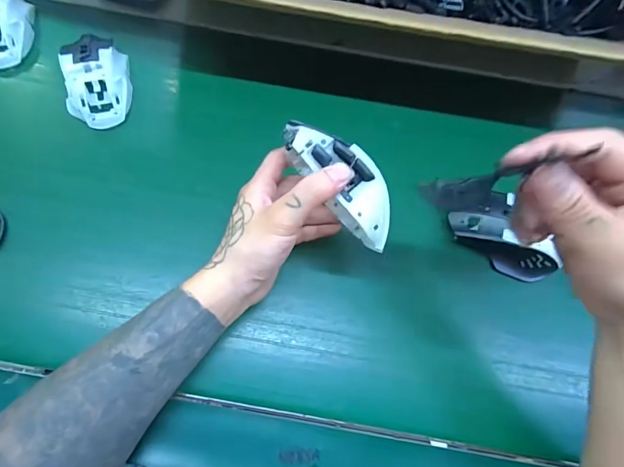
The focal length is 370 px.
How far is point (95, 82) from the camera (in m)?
0.370
